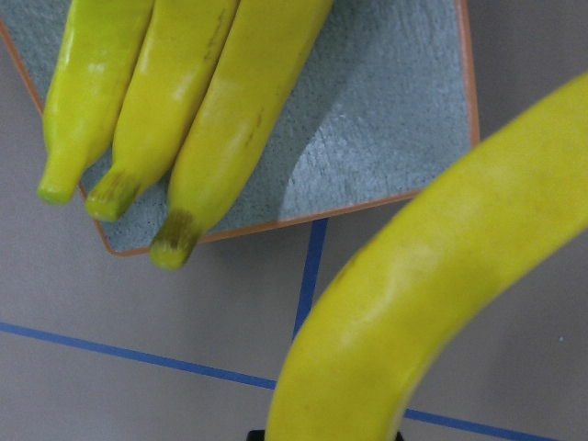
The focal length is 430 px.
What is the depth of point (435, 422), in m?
0.355
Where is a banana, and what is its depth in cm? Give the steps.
Position in the image: (509, 204)
Edges: (390, 223), (482, 308)
Apparent span = sqrt((482 - 390)^2 + (308 - 223)^2) = 125 px
Real span ≈ 2.9 cm
Depth = focal length * real span / apparent span = 430 * 2.9 / 125 = 10.0 cm
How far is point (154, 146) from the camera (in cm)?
19.4
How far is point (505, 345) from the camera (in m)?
0.314
